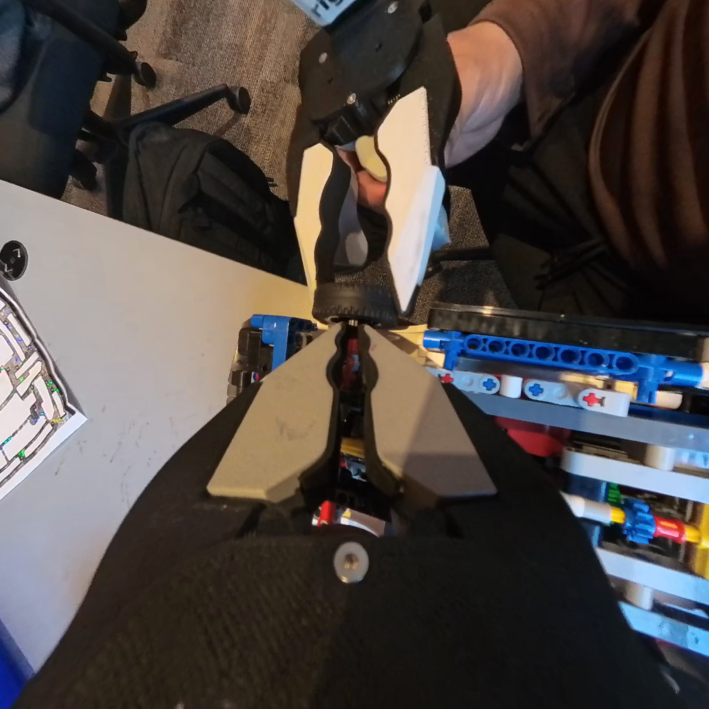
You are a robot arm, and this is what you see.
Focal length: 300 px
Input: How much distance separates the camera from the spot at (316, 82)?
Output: The spot at (316, 82) sits about 16.7 cm away.
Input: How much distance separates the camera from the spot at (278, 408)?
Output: The spot at (278, 408) sits about 8.6 cm away.
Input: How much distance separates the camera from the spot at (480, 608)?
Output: The spot at (480, 608) sits about 4.5 cm away.
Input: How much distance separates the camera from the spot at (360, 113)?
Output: The spot at (360, 113) sits about 15.6 cm away.
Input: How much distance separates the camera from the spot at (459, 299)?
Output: The spot at (459, 299) sits about 82.2 cm away.
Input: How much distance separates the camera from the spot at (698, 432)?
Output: The spot at (698, 432) sits about 9.8 cm away.
